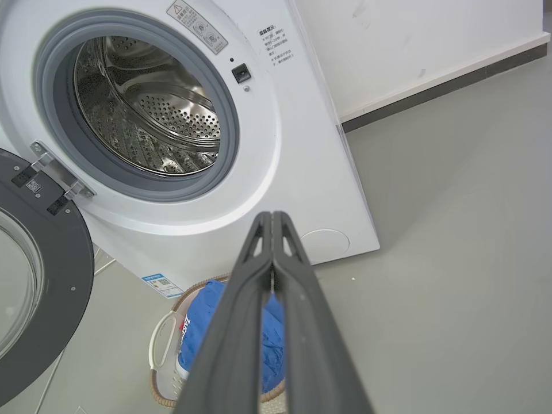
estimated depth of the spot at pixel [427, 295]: 55.5 cm
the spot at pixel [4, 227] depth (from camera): 44.5 cm
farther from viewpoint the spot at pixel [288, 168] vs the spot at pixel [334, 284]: the spot at pixel [334, 284]
